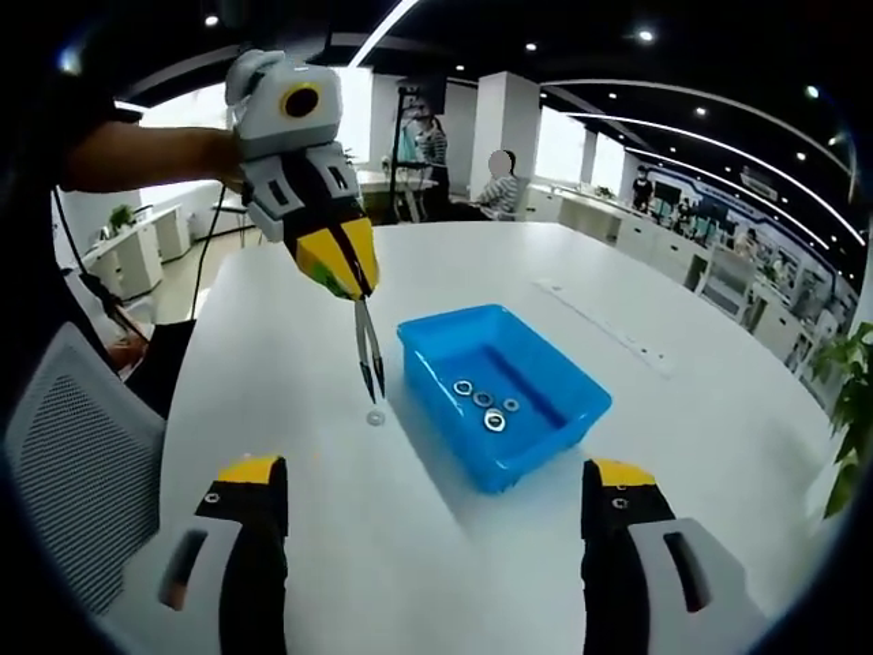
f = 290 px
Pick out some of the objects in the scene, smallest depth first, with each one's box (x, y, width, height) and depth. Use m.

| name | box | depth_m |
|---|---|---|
| metal washer | [367, 409, 19, 18] | 0.238 |
| metal washer | [483, 408, 23, 25] | 0.240 |
| metal washer | [473, 392, 21, 16] | 0.261 |
| blue plastic tray | [397, 304, 214, 189] | 0.324 |
| white power strip | [533, 280, 142, 98] | 0.333 |
| white cabinet | [651, 228, 47, 57] | 1.703 |
| white cabinet | [615, 218, 44, 47] | 1.979 |
| white cabinet | [524, 188, 39, 34] | 3.002 |

